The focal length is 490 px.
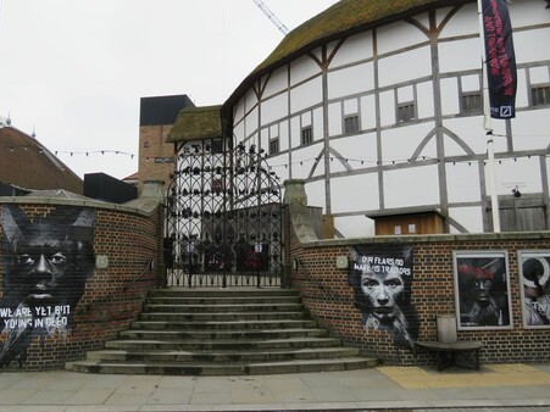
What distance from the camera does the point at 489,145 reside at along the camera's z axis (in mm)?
10833

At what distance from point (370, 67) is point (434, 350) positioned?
1188 cm

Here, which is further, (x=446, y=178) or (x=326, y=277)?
(x=446, y=178)

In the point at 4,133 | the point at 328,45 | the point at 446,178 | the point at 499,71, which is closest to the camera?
the point at 499,71

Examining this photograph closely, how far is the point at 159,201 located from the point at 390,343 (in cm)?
621

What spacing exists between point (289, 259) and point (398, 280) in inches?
131

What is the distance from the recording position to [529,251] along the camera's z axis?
9722 mm

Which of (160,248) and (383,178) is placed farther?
(383,178)

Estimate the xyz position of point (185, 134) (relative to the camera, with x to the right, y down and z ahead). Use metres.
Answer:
(-5.23, -4.18, 28.70)

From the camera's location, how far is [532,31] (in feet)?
54.1

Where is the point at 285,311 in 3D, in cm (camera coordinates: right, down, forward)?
(23, 230, 1079)

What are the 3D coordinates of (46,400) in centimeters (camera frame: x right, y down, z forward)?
(-323, 276, 683)

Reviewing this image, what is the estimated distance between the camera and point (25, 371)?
28.0ft

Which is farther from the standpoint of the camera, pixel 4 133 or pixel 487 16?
pixel 4 133

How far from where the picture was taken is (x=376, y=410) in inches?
262

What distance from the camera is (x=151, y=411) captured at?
252 inches

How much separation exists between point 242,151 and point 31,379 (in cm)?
690

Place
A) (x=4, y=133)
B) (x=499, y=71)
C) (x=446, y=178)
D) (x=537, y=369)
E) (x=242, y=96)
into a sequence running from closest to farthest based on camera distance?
(x=537, y=369)
(x=499, y=71)
(x=446, y=178)
(x=242, y=96)
(x=4, y=133)

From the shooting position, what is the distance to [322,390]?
7.51 metres

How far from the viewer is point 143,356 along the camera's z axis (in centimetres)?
895

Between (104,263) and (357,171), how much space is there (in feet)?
35.3

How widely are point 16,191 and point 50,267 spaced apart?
46.7 ft

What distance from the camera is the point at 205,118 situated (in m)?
29.7
